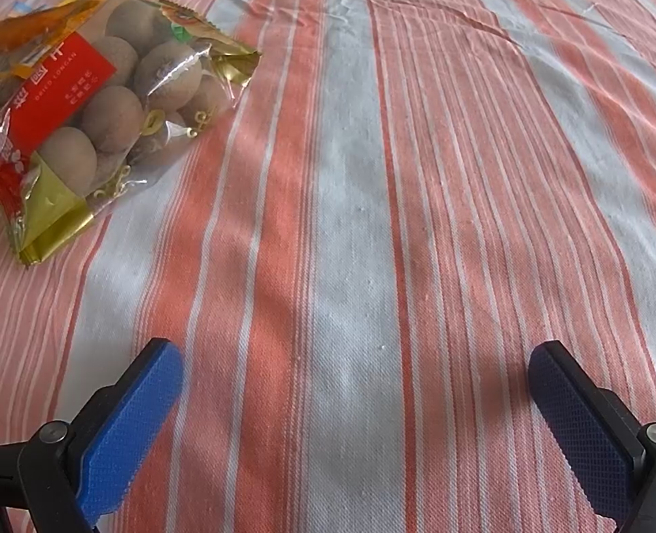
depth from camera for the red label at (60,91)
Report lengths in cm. 11.8 centimeters
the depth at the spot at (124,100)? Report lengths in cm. 12.9 centimeters
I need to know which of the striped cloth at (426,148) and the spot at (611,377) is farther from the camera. the striped cloth at (426,148)
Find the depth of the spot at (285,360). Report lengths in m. 0.121 meters
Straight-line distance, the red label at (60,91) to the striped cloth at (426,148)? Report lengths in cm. 14.4 centimeters
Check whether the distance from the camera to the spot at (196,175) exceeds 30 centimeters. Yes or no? no
